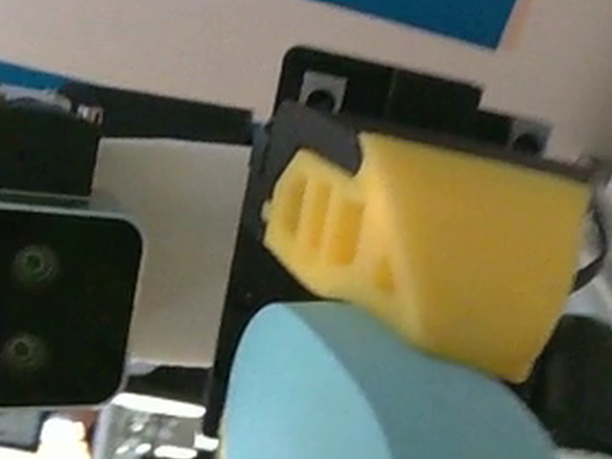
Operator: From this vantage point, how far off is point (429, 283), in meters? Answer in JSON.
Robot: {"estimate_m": 0.103}
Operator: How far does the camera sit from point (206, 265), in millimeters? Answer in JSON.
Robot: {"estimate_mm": 191}
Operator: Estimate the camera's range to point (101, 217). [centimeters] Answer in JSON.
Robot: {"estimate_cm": 16.9}
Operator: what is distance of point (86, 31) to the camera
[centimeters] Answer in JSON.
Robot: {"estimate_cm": 74.2}
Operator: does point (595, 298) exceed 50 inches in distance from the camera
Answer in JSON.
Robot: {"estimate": false}
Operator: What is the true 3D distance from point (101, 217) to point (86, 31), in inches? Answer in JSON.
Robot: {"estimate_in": 24.2}
